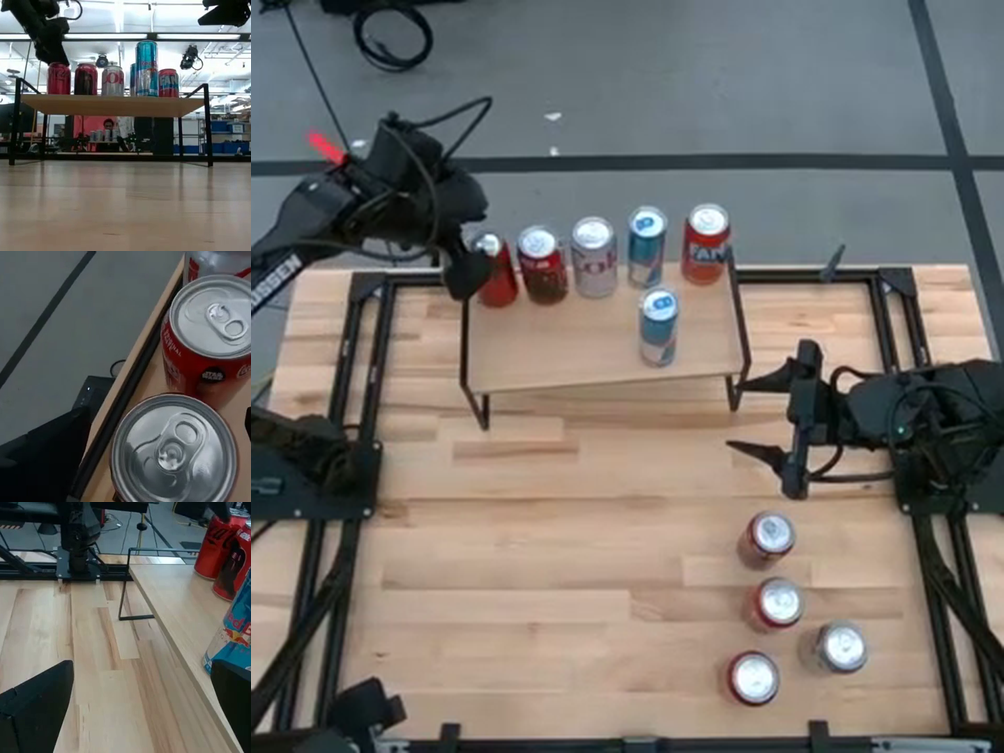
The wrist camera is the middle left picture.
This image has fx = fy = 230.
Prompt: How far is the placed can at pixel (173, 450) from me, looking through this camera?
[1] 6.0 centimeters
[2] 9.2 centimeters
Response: 2

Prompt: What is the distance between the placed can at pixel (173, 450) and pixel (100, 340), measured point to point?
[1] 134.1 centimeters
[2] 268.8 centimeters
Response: 1

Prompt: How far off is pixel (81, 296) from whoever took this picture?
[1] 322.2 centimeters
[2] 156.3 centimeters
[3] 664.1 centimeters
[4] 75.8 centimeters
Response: 2

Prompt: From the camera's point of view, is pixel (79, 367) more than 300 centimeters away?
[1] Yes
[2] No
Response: 2

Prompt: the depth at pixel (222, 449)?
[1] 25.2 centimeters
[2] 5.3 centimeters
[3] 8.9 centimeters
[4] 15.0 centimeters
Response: 3

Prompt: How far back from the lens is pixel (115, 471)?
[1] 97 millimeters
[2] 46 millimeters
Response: 1

